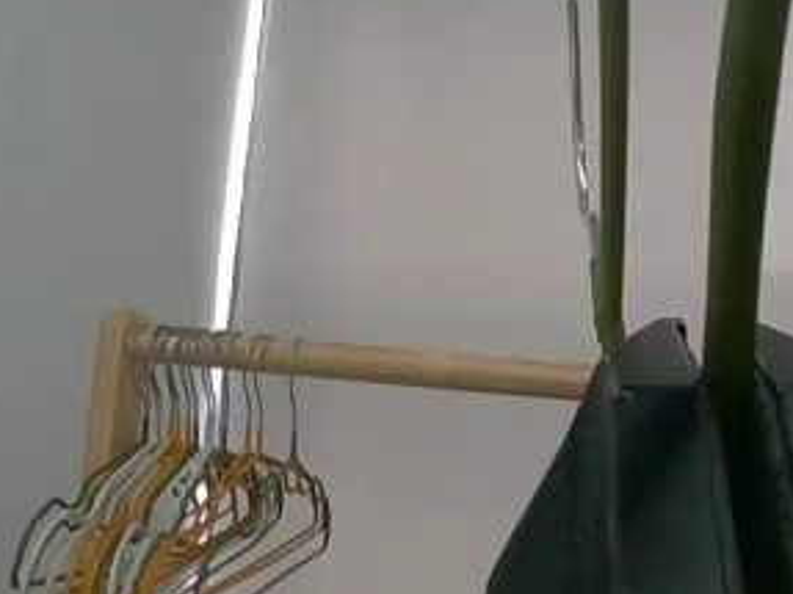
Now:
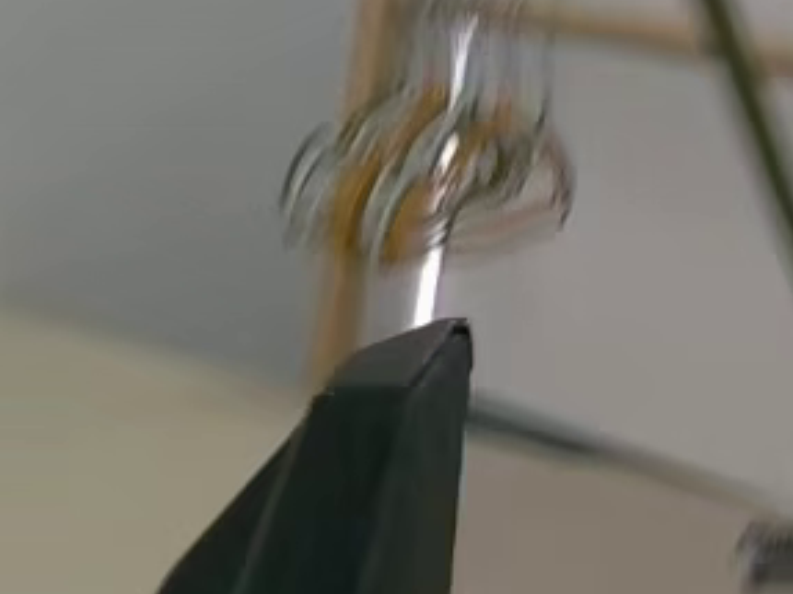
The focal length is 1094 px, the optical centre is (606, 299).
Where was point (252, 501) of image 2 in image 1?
on the gripper
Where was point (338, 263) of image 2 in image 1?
out of view
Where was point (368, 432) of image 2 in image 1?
on the gripper
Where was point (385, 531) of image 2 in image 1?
on the gripper
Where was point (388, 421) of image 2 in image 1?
on the gripper
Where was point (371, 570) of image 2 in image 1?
on the gripper
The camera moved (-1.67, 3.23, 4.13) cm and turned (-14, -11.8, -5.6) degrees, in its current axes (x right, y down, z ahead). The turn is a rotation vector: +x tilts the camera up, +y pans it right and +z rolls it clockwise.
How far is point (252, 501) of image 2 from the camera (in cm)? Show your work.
Same point in image 1: it moves with the camera, so can't triangulate
Depth ≈ 7.4 cm
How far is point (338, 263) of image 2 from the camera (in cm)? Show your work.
Same point in image 1: out of view, so can't triangulate
Depth ≈ 81.9 cm
